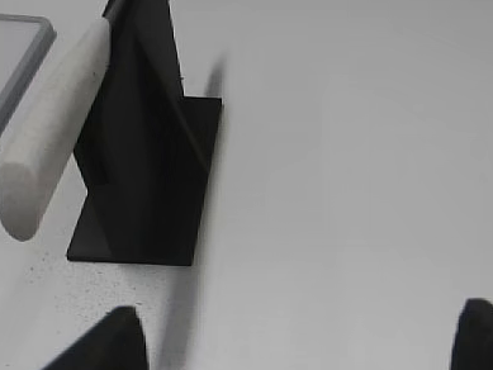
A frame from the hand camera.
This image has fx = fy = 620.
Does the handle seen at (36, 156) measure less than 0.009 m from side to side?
no
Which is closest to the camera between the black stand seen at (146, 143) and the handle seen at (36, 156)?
the handle
